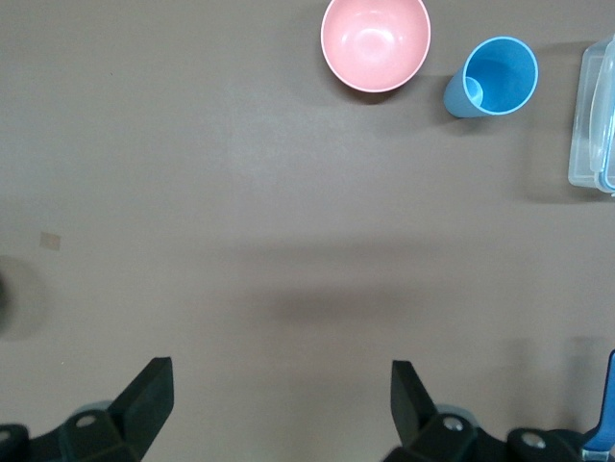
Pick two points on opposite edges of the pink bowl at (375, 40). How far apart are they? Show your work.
Actual span ≈ 13.2 cm
Edges: (322, 46), (428, 46)
Span in the image = 428 − 322 = 106 px
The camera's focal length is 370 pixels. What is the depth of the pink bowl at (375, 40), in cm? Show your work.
Depth = focal length × actual span ÷ span in the image = 370 × 13.2 ÷ 106 = 46.1 cm
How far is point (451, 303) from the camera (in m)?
0.557
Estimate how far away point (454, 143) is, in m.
0.525
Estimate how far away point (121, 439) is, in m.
0.107
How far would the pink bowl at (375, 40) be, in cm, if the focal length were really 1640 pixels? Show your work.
Depth = focal length × actual span ÷ span in the image = 1640 × 13.2 ÷ 106 = 204.2 cm
